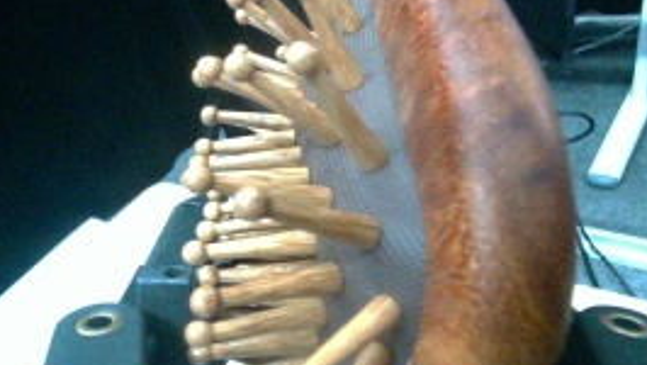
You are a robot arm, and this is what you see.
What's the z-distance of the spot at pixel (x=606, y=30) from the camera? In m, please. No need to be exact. 1.7 metres.
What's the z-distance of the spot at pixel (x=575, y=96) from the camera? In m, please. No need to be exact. 1.6 metres.
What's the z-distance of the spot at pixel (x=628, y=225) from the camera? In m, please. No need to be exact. 1.2 metres.
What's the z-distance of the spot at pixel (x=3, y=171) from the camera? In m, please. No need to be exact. 1.1 metres.
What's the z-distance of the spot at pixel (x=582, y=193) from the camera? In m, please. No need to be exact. 1.3 metres.
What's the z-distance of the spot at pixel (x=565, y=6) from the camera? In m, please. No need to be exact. 1.5 metres.
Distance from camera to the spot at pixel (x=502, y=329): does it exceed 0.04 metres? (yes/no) Yes.
